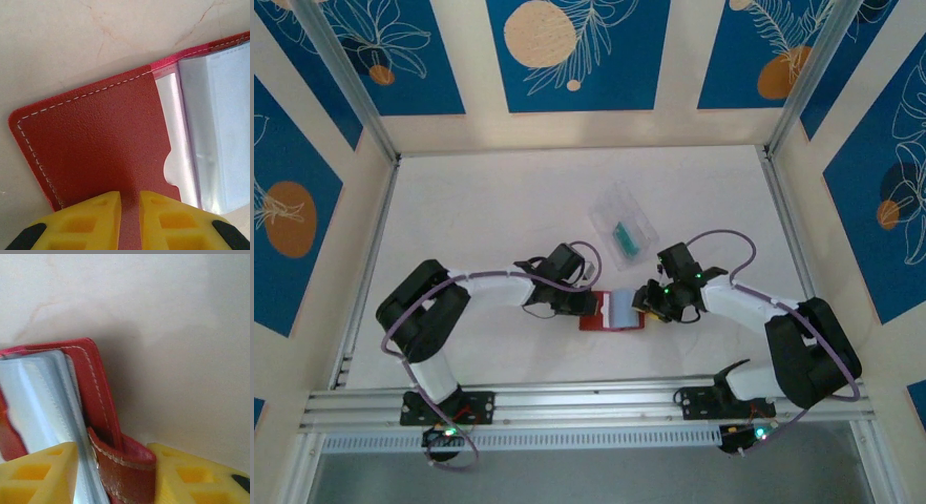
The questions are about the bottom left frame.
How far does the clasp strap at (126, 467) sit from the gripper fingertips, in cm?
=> The clasp strap at (126, 467) is 2.2 centimetres away.
